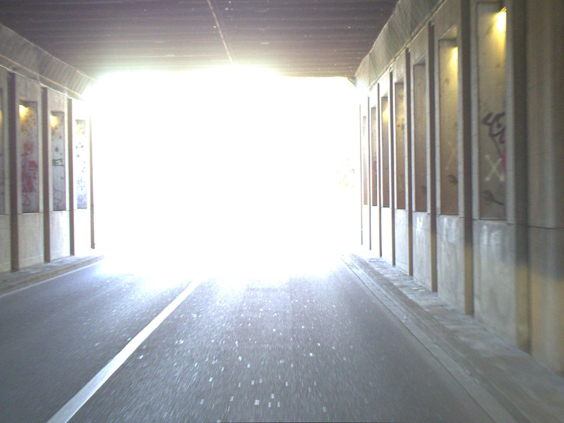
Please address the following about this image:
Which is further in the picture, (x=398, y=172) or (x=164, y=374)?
(x=398, y=172)

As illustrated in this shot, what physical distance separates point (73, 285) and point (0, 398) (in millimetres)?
12041

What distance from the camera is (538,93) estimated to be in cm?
1015

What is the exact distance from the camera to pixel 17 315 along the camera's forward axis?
15.4 m

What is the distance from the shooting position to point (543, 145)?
9.93m

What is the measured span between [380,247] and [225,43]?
740 cm

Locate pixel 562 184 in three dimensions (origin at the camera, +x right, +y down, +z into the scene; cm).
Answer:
(216, -21, 928)

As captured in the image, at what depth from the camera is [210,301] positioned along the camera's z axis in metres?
17.1

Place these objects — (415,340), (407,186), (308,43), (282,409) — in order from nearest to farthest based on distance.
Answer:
1. (282,409)
2. (415,340)
3. (407,186)
4. (308,43)

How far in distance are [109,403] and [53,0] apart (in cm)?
1115

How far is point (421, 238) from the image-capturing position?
20265 millimetres

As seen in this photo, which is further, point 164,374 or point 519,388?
point 164,374

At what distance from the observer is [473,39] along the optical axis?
14.0 m

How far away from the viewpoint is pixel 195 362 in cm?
1096

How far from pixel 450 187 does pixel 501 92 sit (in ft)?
10.7

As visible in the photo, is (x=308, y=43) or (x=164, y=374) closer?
(x=164, y=374)

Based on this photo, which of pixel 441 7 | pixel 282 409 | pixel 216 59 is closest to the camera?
pixel 282 409

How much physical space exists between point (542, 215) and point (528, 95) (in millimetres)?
1371

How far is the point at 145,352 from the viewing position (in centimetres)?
1146

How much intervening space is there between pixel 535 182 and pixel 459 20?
15.8 ft

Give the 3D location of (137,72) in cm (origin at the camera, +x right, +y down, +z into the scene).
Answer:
(-361, -344, 3022)

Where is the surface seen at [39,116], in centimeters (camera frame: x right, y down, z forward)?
(-510, -198, 2551)

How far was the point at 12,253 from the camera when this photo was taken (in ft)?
72.1
